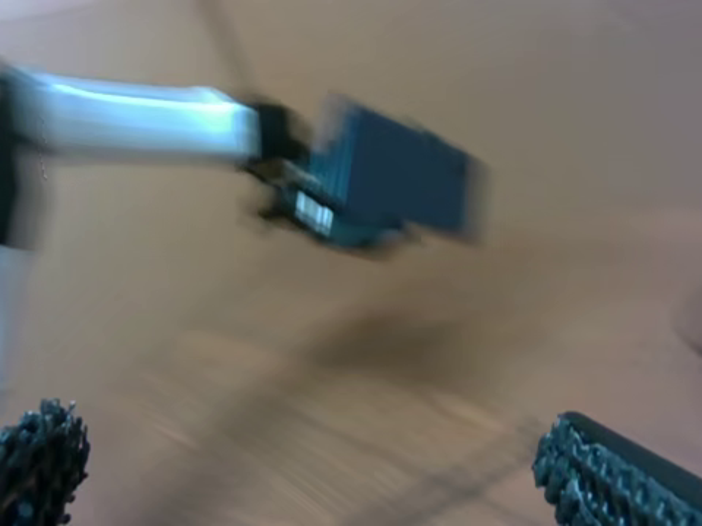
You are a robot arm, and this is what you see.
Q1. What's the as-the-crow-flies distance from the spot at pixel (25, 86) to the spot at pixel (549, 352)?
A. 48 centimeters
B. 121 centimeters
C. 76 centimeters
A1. A

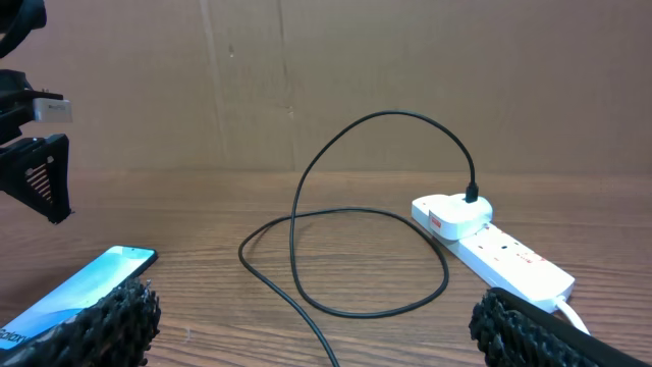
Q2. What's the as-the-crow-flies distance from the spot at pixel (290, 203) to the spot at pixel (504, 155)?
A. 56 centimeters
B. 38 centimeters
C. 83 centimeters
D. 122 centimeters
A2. B

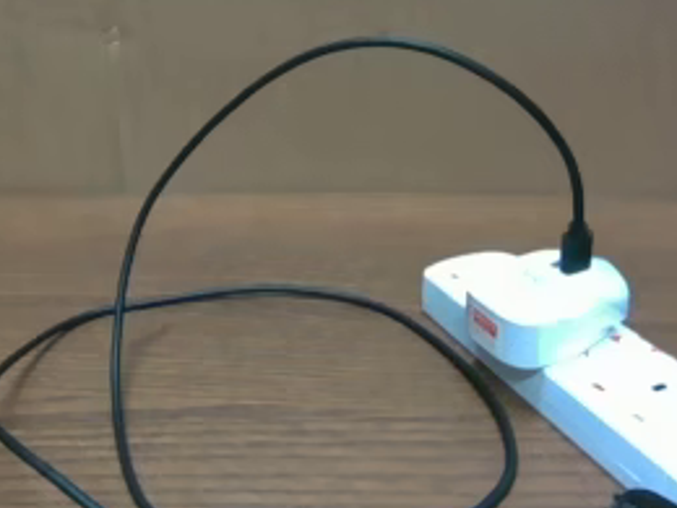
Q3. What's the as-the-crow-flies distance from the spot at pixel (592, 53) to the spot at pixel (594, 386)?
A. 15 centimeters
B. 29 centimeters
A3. B

